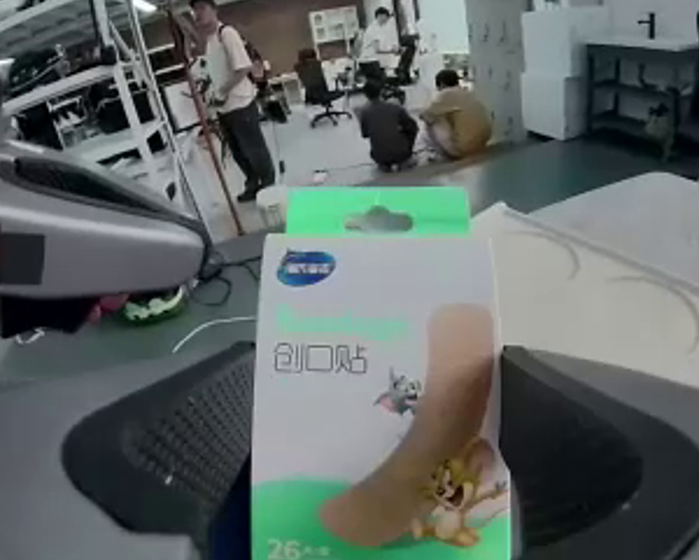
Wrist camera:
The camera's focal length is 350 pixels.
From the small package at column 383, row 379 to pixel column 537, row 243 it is 254 mm.
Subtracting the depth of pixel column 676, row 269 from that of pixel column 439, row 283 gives -200 mm.
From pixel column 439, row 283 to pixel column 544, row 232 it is 252 mm.
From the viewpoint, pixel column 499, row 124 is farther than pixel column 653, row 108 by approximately 1374 mm.
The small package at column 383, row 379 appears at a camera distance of 97 mm.
